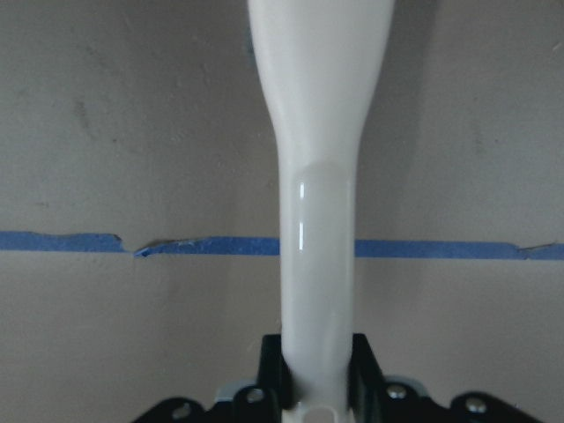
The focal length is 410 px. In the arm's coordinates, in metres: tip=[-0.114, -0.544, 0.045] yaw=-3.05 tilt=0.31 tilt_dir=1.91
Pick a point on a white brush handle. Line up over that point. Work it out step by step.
White brush handle: pixel (318, 48)
Where the gripper would land: (314, 360)
Offset right in the image ≈ -0.001 m
Offset up in the image ≈ 0.114 m
Image right, in the arm's axes = (cos(yaw), sin(yaw)) = (cos(-3.05), sin(-3.05)) = (-0.996, -0.091)
Image up, in the arm's axes = (-sin(yaw), cos(yaw)) = (0.091, -0.996)
Move = offset right · image right + offset up · image up = -0.001 · (-0.996, -0.091) + 0.114 · (0.091, -0.996) = (0.011, -0.113) m
Target = tip + move = (-0.114, -0.544) + (0.011, -0.113) = (-0.103, -0.657) m
Distance to move = √(0.011² + (-0.113)²) = 0.114 m
Lined up before the move (within 0.02 m)? 0.114 ≥ 0.02, so no
